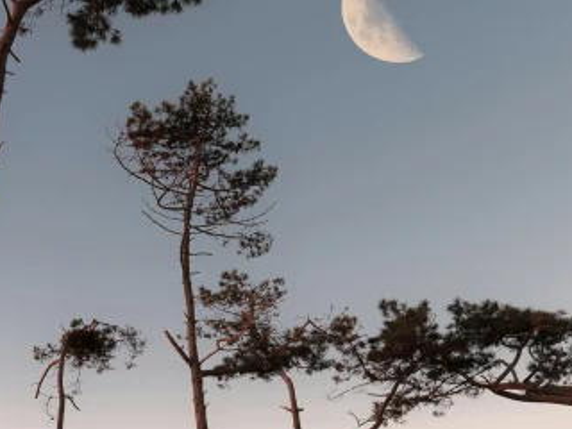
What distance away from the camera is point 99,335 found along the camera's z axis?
2644 centimetres

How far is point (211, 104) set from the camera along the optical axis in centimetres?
2143

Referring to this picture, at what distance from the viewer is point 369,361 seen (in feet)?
77.9

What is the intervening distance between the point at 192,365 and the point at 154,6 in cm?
948

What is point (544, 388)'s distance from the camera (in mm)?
22321

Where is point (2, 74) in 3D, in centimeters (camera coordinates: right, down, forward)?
(-444, -223, 1172)

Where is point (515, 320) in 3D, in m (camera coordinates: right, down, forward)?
(6.62, 2.98, 22.23)

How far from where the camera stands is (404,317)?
2303cm

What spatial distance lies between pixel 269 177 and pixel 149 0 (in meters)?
8.83

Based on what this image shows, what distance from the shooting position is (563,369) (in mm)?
22589

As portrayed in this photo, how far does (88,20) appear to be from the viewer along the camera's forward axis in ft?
45.5

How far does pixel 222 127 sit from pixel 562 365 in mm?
12056

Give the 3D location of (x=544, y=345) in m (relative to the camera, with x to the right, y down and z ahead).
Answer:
(7.58, 3.76, 22.71)

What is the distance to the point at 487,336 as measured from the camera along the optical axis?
74.5 ft

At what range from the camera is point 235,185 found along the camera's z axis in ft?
71.3
